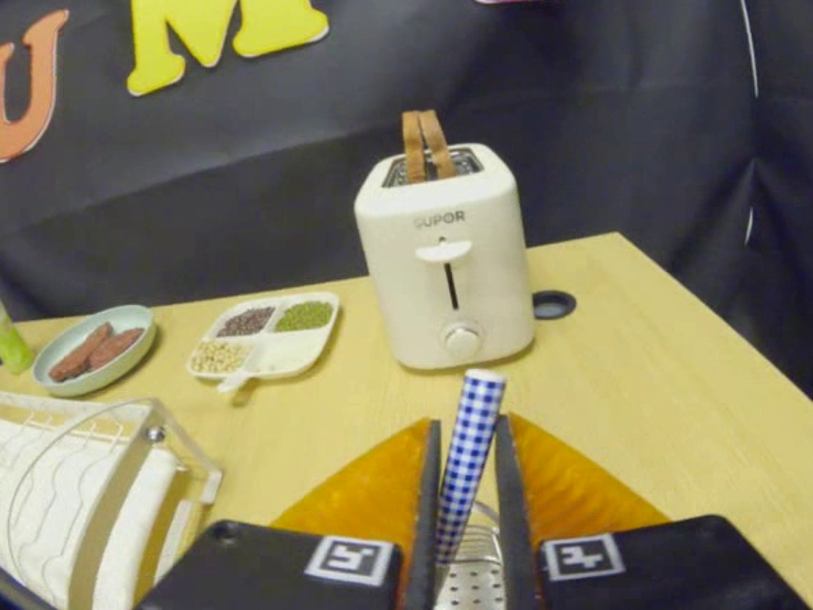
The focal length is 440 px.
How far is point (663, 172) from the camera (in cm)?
67.5
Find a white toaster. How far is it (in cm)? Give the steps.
Position in the image: (440, 228)
Edges: (369, 271), (524, 243)
Apparent size = √((524 − 369)² + (271 − 243)²) = 158 px
True size ≈ 11.5 cm
Depth = focal length × true size ÷ apparent size = 440 × 11.5 ÷ 158 = 32.0 cm
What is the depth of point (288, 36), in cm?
52.6
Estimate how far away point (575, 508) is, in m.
0.081
